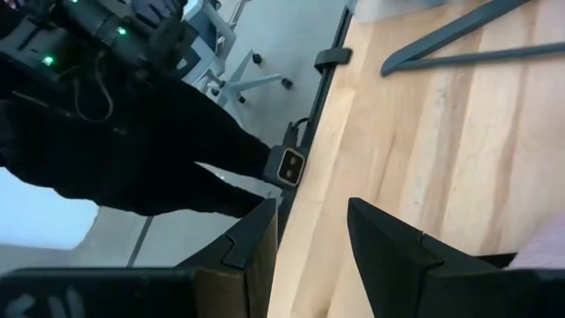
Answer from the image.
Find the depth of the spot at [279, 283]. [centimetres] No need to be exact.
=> About 37 cm from the camera.
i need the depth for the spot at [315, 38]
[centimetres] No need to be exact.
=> The camera is 175 cm from the spot at [315, 38].
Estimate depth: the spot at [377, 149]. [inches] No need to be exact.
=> Close to 14 in.
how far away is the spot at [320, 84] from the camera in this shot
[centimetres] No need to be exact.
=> 45 cm.
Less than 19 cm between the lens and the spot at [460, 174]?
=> No
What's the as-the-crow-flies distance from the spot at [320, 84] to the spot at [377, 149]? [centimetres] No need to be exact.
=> Best guess: 15 cm.
